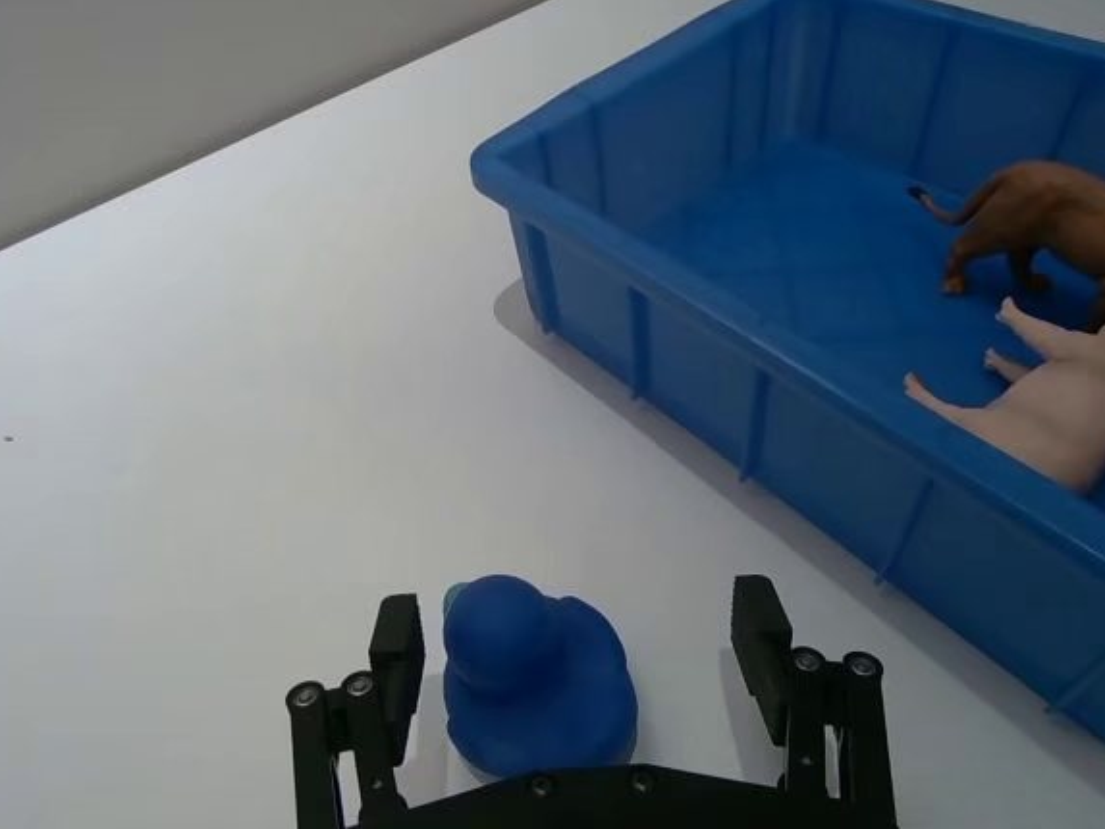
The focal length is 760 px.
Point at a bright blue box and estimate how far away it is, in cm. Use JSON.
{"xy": [722, 240], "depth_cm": 29.0}
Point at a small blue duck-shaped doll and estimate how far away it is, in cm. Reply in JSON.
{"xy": [539, 679], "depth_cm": 15.5}
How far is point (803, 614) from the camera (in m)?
0.196
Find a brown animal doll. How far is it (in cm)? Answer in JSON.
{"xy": [1040, 203], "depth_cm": 22.4}
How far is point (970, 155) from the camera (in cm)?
27.7
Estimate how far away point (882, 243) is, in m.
0.280
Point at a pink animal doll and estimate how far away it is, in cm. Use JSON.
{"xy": [1065, 415], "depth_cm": 18.8}
